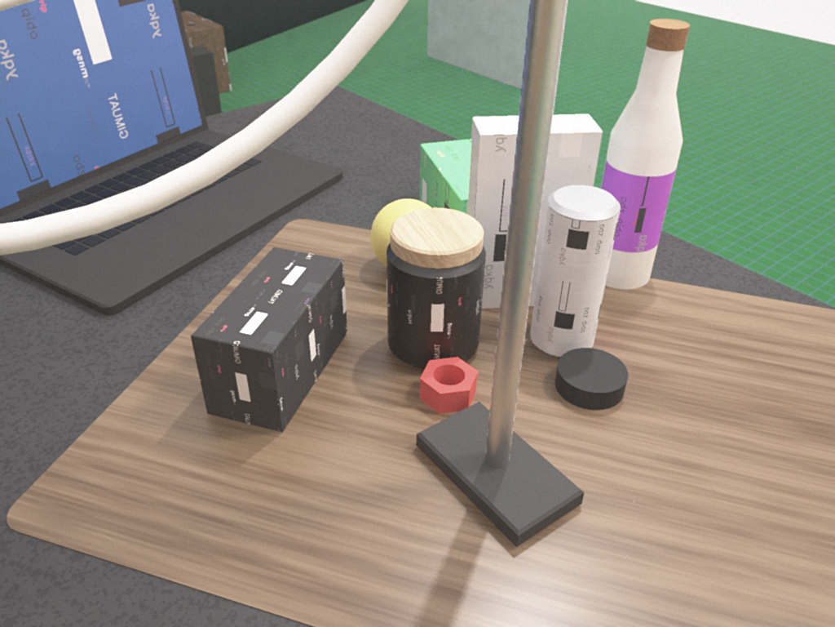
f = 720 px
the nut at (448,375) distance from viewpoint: 22.0 inches
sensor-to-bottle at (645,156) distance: 23.6 inches
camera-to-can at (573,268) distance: 21.1 inches
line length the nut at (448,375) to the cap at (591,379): 4.3 inches
